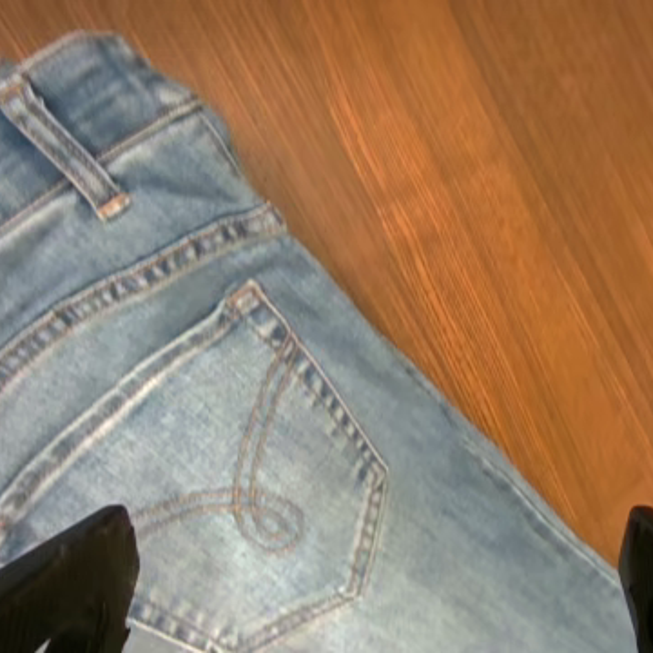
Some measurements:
If the stitched back pocket near (220, 443) and the denim near (86, 343) got mixed up and traded places, where would the denim near (86, 343) sit relative to the stitched back pocket near (220, 443) afterward, right or left? Answer: right
To slide the denim near (86, 343) toward the centre of the photo, which side of it should you push on, right or left? Answer: left
Is the horizontal gap from the stitched back pocket near (220, 443) to the left edge bigger than half the image width? Answer: no
Cropping in from just one edge, from which edge, top or bottom, would the denim near (86, 343) survive longer than the stitched back pocket near (220, 443)? Answer: bottom
